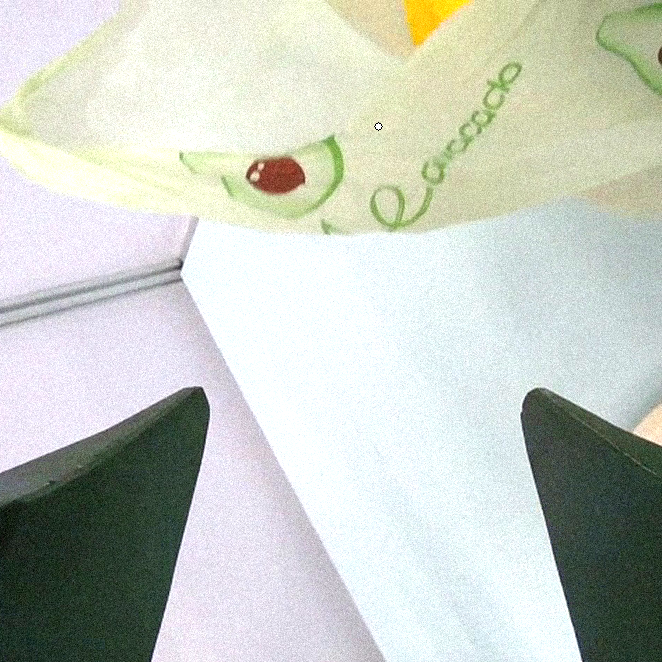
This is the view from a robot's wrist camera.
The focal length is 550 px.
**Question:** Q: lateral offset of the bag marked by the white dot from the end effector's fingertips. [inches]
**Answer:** 0.3 right

